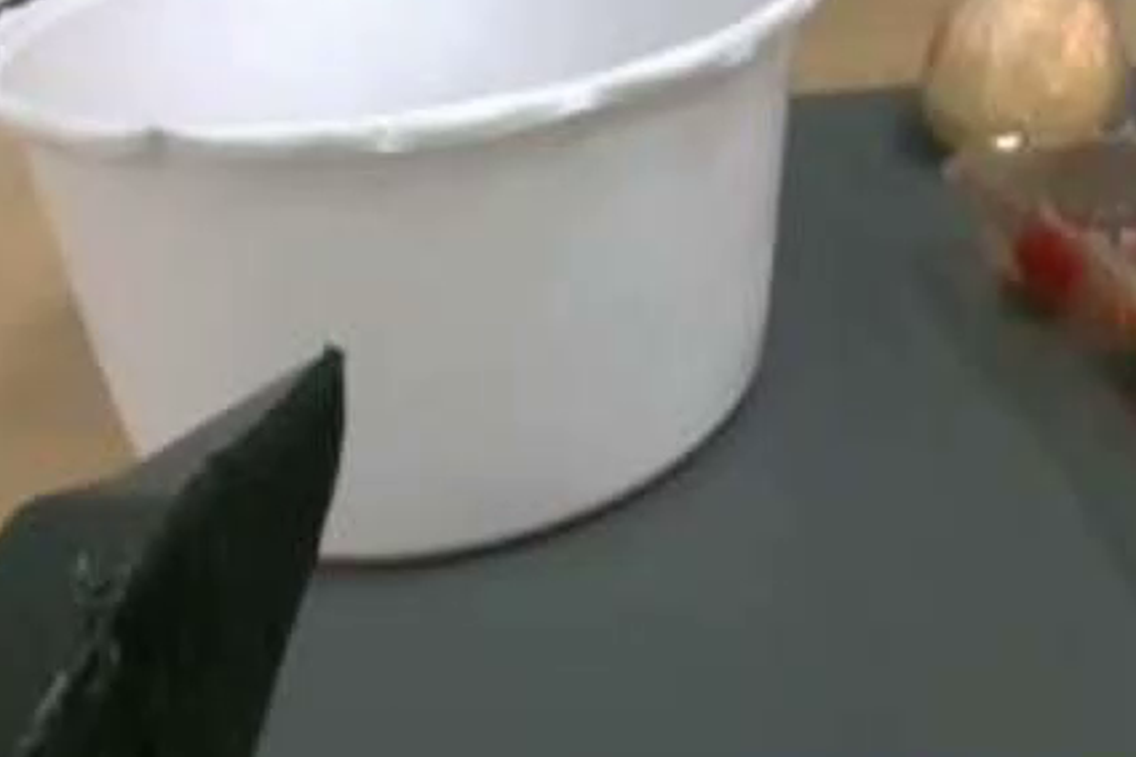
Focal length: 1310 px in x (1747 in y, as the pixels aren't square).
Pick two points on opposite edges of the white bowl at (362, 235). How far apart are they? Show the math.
Actual size ≈ 17.7 cm
Edges: (74, 288), (782, 159)
Size in pixels = √((782 - 74)² + (288 - 159)²) = 720 px
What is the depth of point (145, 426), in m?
0.33
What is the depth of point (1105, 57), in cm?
50.8
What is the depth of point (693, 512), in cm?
34.4
